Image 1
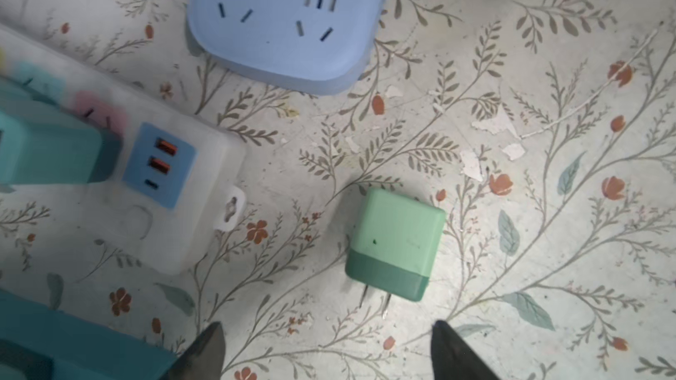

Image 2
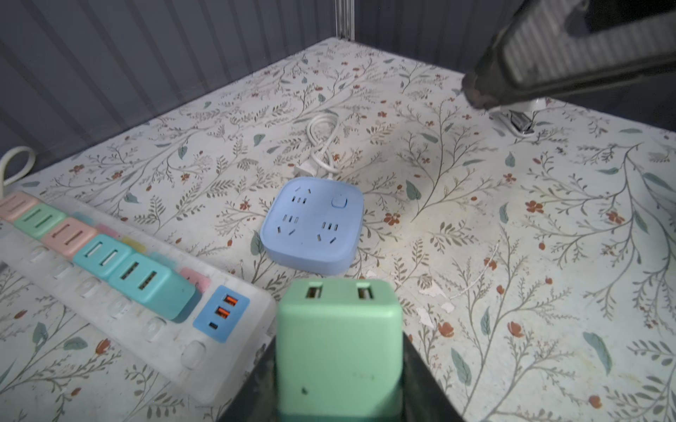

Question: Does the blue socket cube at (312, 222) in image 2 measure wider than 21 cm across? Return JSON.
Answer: {"value": false}

